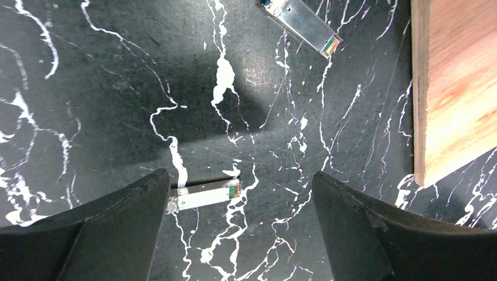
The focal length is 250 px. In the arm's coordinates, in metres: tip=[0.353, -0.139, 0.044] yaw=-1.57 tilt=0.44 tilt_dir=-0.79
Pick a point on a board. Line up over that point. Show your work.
Board: at (454, 23)
Going straight down, the gripper lands at: (226, 147)
Offset right in the image ≈ 0.149 m
Offset up in the image ≈ 0.074 m
Image right, in the arm's axes = (cos(yaw), sin(yaw)) = (cos(-1.57), sin(-1.57)) = (0.001, -1.000)
Image up, in the arm's axes = (-sin(yaw), cos(yaw)) = (1.000, 0.001)
Move = offset right × image right + offset up × image up = 0.149 × (0.001, -1.000) + 0.074 × (1.000, 0.001) = (0.074, -0.149) m
New position = tip + move = (0.353, -0.139) + (0.074, -0.149) = (0.427, -0.288) m
Distance to move = √(0.074² + (-0.149)²) = 0.166 m
Lined up to begin with (within 0.02 m)? 0.166 ≥ 0.02, so no
